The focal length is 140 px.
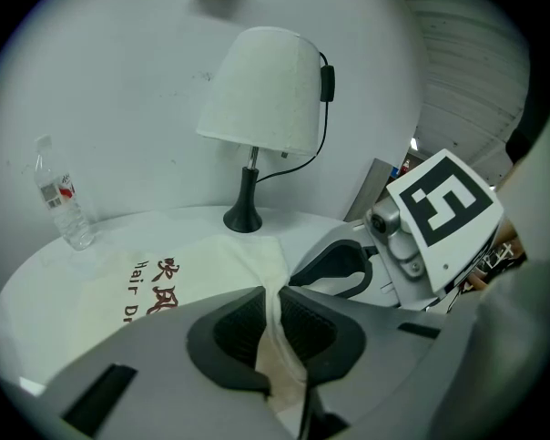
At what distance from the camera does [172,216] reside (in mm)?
293

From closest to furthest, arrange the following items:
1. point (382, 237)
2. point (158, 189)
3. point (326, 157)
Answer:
1. point (382, 237)
2. point (158, 189)
3. point (326, 157)

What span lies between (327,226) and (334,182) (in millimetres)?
321

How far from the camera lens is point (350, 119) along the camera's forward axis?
45.0cm

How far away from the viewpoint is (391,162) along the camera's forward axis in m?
0.956

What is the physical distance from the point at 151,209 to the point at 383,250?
458 millimetres

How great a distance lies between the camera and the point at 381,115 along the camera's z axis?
1.734 ft

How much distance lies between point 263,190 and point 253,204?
5.25 inches

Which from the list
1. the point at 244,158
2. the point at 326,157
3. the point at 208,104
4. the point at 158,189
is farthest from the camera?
the point at 326,157

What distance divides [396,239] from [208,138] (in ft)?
1.224

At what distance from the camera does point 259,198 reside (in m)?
0.455

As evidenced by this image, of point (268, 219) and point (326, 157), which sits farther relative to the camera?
point (326, 157)

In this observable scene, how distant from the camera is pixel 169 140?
227mm

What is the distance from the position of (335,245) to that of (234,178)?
0.323 m

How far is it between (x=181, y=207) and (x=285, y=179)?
0.341 metres

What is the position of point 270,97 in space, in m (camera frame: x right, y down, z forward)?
(-0.004, -0.144, 0.128)

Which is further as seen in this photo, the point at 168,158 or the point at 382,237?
the point at 168,158

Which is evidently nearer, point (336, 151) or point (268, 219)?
point (268, 219)

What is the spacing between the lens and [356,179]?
2.469ft

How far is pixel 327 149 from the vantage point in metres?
0.488

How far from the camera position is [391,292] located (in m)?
0.085

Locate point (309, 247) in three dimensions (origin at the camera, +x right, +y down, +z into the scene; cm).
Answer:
(8.4, 6.7, 32.9)

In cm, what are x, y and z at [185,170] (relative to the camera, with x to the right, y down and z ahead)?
(-21.6, -12.0, 28.4)
